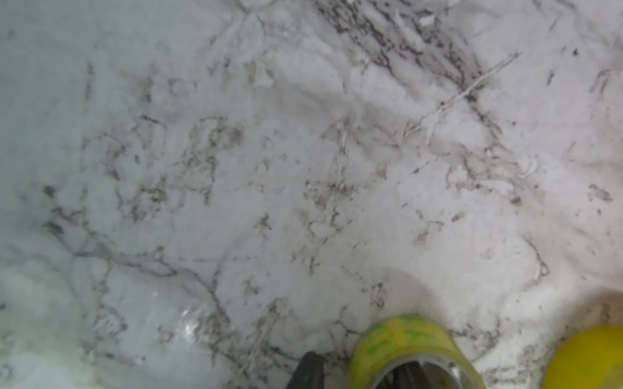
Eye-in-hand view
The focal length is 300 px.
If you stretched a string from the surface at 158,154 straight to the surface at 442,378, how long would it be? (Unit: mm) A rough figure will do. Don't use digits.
Ninety-six millimetres
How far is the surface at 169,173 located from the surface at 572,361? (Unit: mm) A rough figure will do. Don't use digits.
One hundred twenty-eight millimetres
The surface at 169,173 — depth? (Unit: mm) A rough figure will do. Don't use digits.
Eighty-eight millimetres
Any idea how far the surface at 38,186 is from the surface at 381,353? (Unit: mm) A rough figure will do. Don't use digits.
Ninety-eight millimetres
